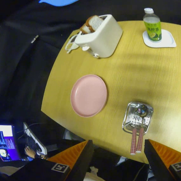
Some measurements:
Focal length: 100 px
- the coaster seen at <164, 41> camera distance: 31.5 cm.
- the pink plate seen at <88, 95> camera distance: 47.9 cm.
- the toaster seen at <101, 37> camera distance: 35.0 cm.
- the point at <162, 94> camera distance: 29.3 cm.
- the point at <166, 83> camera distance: 29.4 cm.
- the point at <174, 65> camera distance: 28.6 cm.
